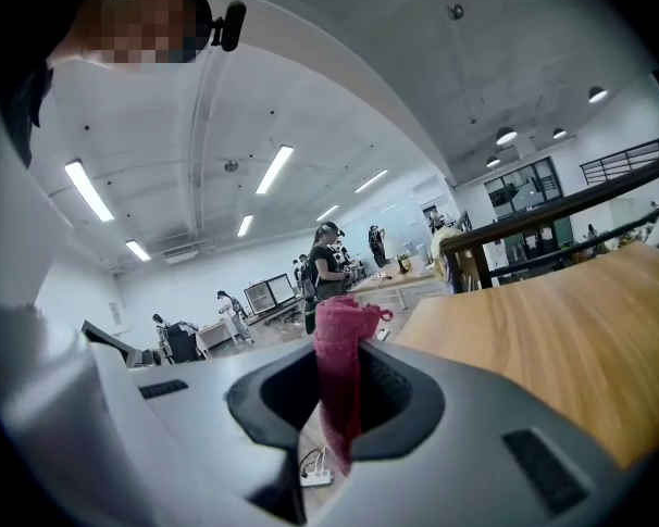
Query: What's the z-distance of the spot at pixel column 251, row 263 from the camera? [feet]
Result: 16.9 ft.
Query: Any idea how far the spot at pixel column 331, row 133 is from the cloth seen at column 338, row 361? [feet]
Result: 13.1 ft.
